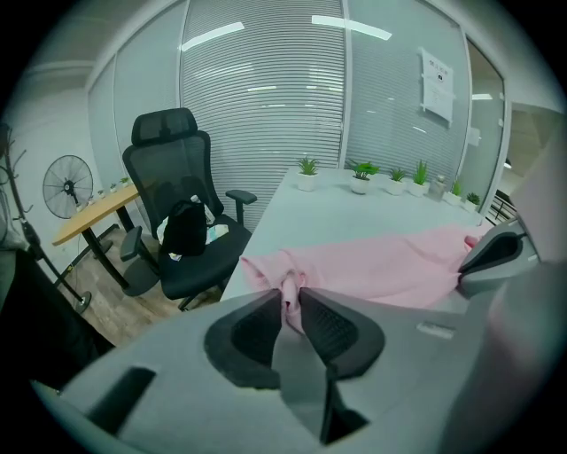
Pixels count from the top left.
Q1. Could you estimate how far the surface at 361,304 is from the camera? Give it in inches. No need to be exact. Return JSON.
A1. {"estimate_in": 3}

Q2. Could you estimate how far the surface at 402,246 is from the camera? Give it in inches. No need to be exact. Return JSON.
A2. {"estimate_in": 7}

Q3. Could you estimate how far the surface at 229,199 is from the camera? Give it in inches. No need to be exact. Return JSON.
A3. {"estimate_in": 38}

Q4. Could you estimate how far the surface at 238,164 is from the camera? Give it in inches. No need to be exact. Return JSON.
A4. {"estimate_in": 32}

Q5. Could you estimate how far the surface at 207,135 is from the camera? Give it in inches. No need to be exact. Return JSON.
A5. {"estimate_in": 26}

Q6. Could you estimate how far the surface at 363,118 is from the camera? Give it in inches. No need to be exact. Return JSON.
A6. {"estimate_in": 23}

